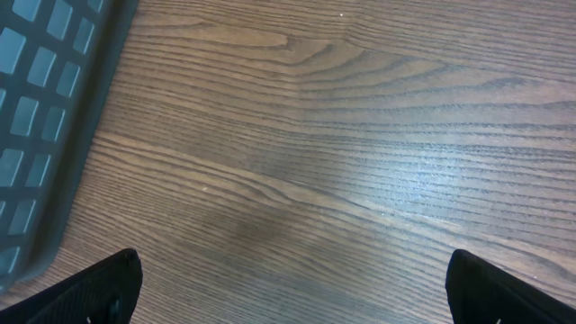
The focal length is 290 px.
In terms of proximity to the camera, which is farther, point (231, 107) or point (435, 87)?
point (231, 107)

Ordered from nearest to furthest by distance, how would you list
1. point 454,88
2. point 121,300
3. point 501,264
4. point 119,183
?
point 121,300 → point 501,264 → point 454,88 → point 119,183

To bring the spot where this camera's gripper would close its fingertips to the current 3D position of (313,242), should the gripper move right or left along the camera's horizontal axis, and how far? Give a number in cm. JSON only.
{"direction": "right", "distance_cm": 2.0}

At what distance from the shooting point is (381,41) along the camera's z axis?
242mm

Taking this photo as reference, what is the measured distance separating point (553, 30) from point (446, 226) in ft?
0.562

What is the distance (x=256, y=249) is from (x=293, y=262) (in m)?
0.032

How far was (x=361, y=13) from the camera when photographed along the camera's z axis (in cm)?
24.8

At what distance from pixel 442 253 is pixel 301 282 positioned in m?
0.108

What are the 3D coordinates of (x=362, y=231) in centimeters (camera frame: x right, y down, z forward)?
(5.6, 5.3, 22.6)

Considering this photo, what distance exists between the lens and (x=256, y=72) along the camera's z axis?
25.6cm

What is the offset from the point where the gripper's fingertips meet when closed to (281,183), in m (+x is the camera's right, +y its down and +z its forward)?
(-0.006, -0.017, 0.145)

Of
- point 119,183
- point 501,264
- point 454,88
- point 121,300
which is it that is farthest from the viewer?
point 119,183

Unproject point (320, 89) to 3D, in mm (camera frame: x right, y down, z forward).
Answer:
(26, -62, 245)

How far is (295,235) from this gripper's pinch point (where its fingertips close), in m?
0.140

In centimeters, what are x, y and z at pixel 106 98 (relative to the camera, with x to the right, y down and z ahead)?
(-17.5, -6.2, 27.8)

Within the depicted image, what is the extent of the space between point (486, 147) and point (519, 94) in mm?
48

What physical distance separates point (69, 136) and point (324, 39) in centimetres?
22.8

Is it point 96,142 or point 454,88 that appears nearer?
point 454,88

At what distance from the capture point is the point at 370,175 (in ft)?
0.754

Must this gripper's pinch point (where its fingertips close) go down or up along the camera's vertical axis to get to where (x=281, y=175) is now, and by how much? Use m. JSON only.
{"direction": "up", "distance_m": 0.024}

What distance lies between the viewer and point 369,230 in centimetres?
22.5

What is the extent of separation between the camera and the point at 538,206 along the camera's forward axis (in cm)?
20.8

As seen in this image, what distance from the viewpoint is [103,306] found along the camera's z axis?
7.7 centimetres

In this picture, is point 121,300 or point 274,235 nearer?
point 121,300

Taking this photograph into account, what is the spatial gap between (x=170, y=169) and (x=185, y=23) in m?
0.139

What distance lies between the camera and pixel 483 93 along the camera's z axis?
224mm

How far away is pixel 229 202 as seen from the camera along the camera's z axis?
24.6 cm
